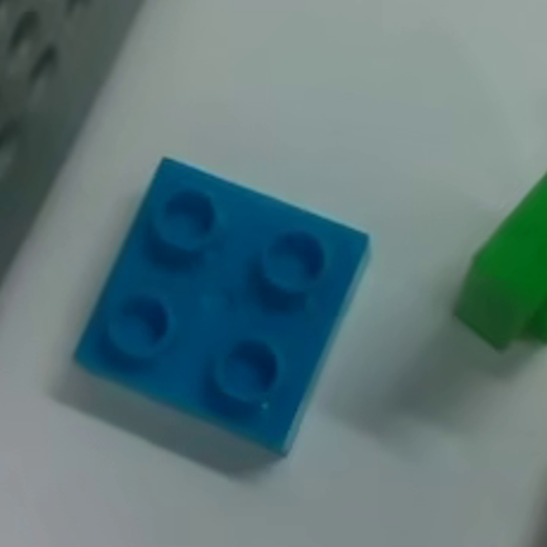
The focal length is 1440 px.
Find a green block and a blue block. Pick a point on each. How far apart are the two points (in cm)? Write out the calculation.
Green block: pixel (538, 262), depth ≈ 17.2 cm
Blue block: pixel (224, 315), depth ≈ 19.4 cm
Offset in the image plane ≈ 3.9 cm
Depth offset = 19.4 - 17.2 = 2.2 cm
Straight-line distance = √(offset in the image plane² + depth offset²) = √(3.9² + 2.2²) = 4.5 cm
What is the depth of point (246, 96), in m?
0.211
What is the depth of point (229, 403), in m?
0.191
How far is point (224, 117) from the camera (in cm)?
21.1
